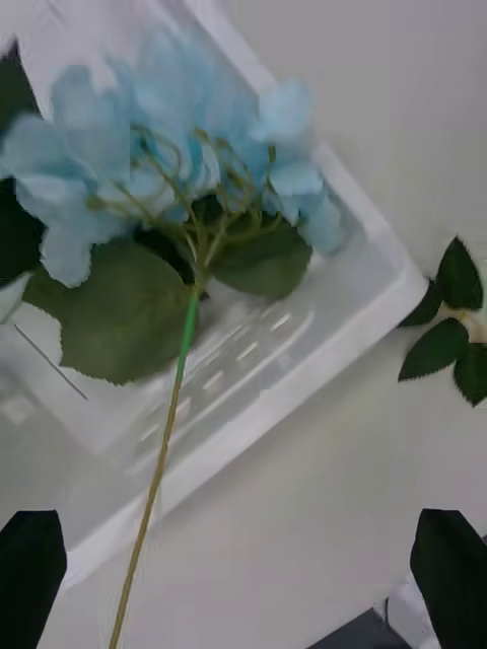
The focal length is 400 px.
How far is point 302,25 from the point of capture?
25.2cm

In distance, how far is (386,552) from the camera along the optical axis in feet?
1.053

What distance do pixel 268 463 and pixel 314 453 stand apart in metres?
0.036

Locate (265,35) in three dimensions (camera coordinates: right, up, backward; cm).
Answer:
(1.5, 18.6, -25.3)

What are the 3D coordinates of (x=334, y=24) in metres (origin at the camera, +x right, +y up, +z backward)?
(0.060, 0.193, -0.252)

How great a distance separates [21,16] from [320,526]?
40.9 centimetres

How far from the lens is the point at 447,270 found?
27.6 cm

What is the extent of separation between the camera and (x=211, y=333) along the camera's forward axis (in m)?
0.276

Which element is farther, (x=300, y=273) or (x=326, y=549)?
(x=326, y=549)

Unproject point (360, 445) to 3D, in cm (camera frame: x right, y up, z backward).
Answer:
(9.1, -9.3, -30.4)

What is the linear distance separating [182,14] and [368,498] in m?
0.354

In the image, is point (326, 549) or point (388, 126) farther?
point (326, 549)

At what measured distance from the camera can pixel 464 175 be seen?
0.888 ft

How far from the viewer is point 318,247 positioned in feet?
0.837

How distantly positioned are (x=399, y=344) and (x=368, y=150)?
0.137 meters

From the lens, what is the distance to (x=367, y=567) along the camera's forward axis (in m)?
0.323

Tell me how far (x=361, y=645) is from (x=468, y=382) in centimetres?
24.5

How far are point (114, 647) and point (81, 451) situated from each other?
7.51 inches

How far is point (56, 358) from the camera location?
0.274 m

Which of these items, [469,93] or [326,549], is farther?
[326,549]

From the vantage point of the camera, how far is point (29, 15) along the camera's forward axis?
24.3cm
